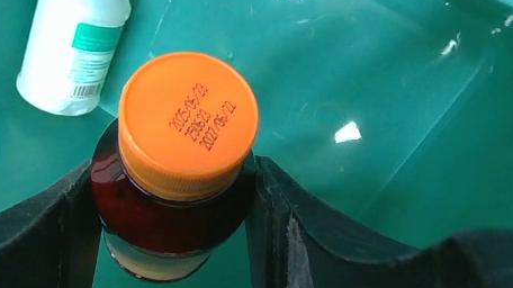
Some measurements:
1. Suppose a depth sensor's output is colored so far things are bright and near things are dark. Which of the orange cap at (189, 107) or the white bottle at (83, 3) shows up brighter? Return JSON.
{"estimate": "the white bottle"}
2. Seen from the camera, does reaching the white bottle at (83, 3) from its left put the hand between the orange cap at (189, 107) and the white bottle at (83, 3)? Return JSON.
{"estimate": "no"}
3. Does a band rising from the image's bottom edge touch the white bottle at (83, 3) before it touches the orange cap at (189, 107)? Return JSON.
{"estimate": "no"}
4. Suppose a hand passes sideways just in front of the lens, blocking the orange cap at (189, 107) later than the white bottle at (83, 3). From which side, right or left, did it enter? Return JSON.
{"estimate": "left"}
